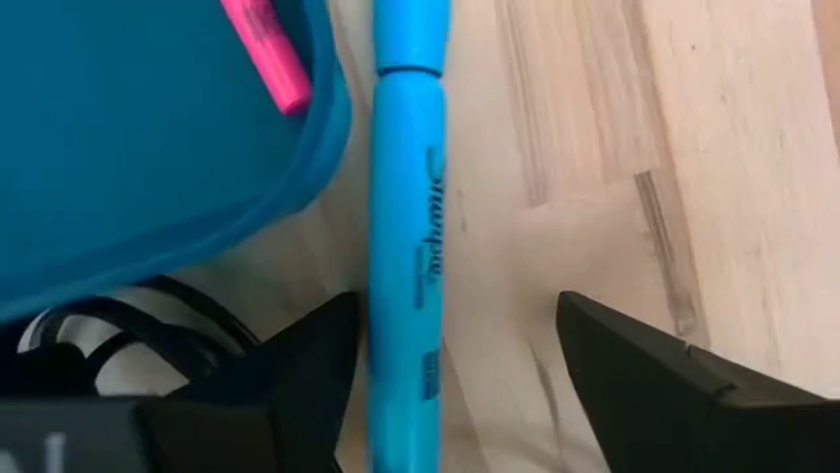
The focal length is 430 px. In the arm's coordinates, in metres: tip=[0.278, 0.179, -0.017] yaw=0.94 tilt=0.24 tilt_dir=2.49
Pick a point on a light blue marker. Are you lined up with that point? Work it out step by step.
Light blue marker: at (408, 264)
Where the gripper would land: (462, 314)
Gap right in the image ≈ -0.013 m
Gap up in the image ≈ 0.016 m
Image right, in the arm's axes = (cos(yaw), sin(yaw)) = (cos(0.94), sin(0.94)) = (0.590, 0.808)
Image up, in the arm's axes = (-sin(yaw), cos(yaw)) = (-0.808, 0.590)
Move = gap right × image right + gap up × image up = -0.013 × (0.590, 0.808) + 0.016 × (-0.808, 0.590) = (-0.021, -0.001) m
New position = tip + move = (0.278, 0.179) + (-0.021, -0.001) = (0.257, 0.178) m
Length of the move = √((-0.021)² + (-0.001)²) = 0.021 m
Lined up (within 0.02 m)? 0.021 ≥ 0.02, so no
